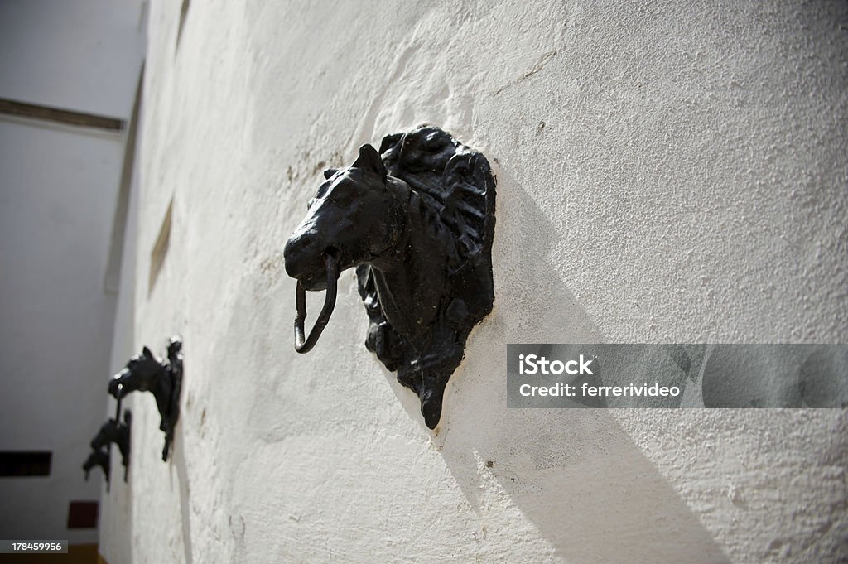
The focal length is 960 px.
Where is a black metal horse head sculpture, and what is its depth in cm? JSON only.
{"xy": [403, 253], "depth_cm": 95.9}
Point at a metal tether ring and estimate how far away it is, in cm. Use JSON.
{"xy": [324, 310], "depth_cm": 85.5}
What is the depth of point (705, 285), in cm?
74.9
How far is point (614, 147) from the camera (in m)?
0.834
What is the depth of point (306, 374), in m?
1.262
